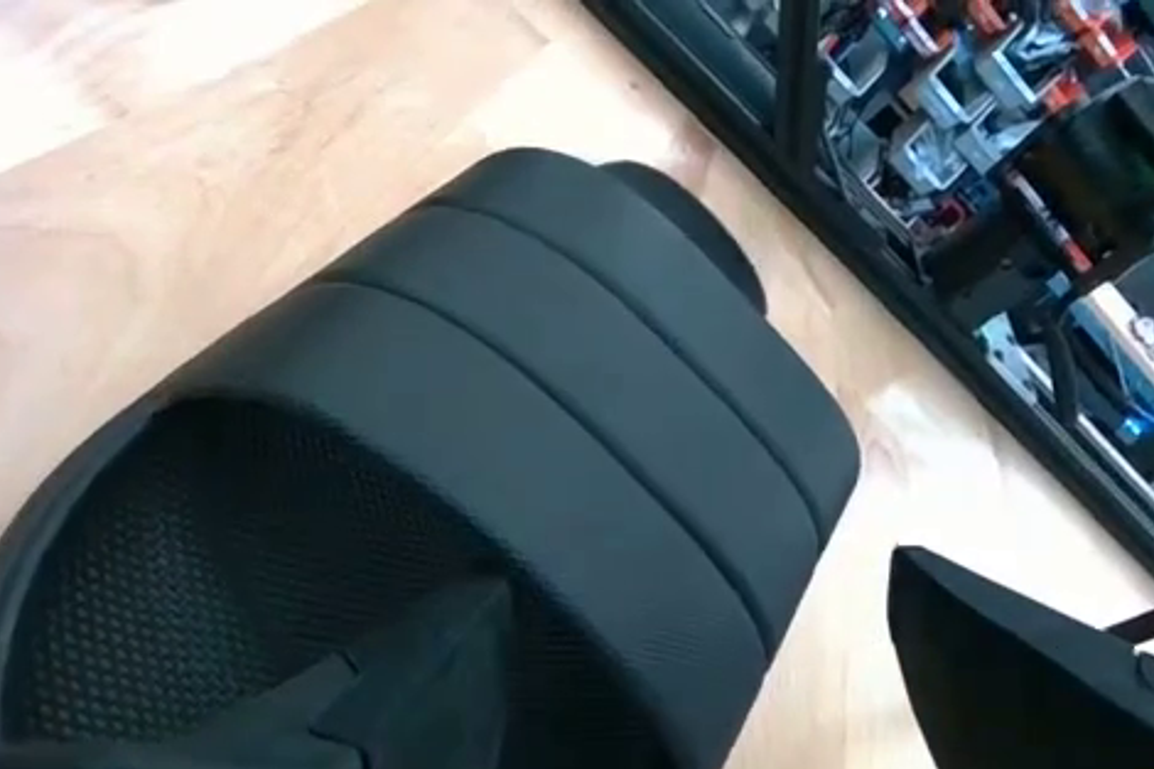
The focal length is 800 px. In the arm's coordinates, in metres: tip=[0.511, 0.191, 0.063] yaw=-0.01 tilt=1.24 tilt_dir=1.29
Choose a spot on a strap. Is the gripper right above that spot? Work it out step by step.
Strap: pixel (642, 502)
Spot straight below the gripper: (683, 591)
Offset right in the picture ≈ -0.009 m
Offset up in the picture ≈ 0.010 m
Picture right, in the arm's axes = (cos(yaw), sin(yaw)) = (cos(-0.01), sin(-0.01)) = (1.000, -0.010)
Picture up, in the arm's axes = (-sin(yaw), cos(yaw)) = (0.010, 1.000)
Move = offset right * picture right + offset up * picture up = -0.009 * (1.000, -0.010) + 0.010 * (0.010, 1.000) = (-0.009, 0.010) m
Goal = tip + move = (0.511, 0.191) + (-0.009, 0.010) = (0.502, 0.201) m
Distance to move = sqrt((-0.009)^2 + 0.010^2) = 0.013 m
Lined up (within 0.02 m)? 0.013 < 0.02, so yes
